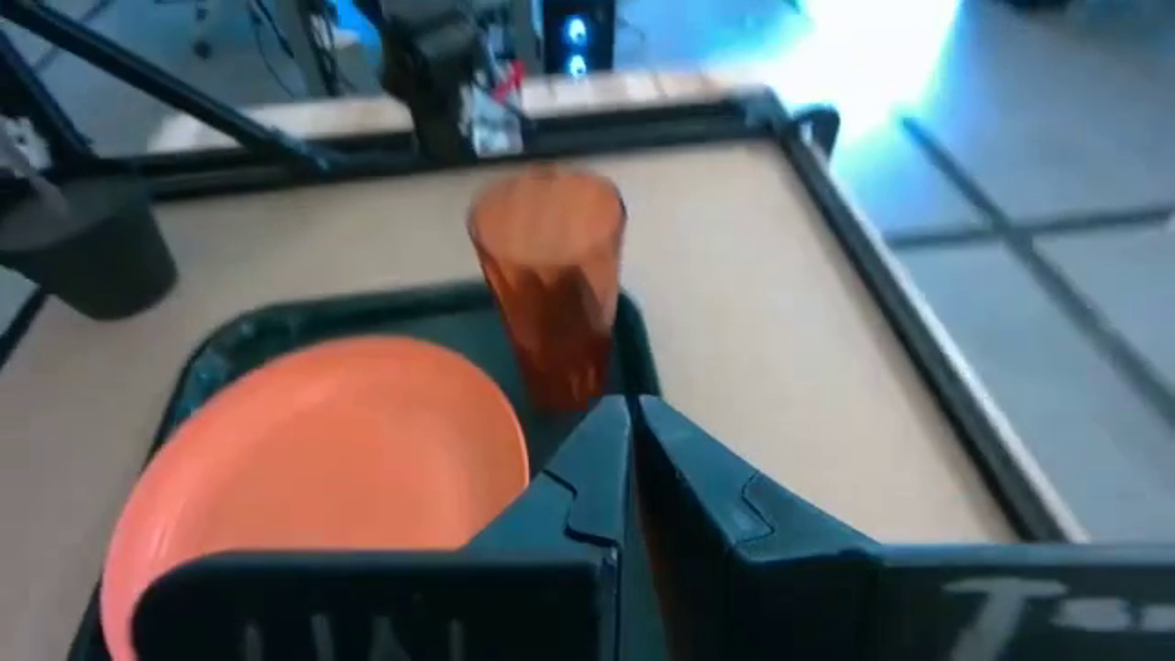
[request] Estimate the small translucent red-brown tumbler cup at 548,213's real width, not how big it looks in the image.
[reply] 7.6 cm.
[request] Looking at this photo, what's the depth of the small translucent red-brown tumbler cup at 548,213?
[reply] 37.2 cm.
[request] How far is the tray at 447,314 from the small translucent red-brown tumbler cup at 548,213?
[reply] 18.6 cm.
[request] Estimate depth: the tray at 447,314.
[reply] 52.0 cm.
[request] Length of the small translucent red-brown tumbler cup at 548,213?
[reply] 16.4 cm.
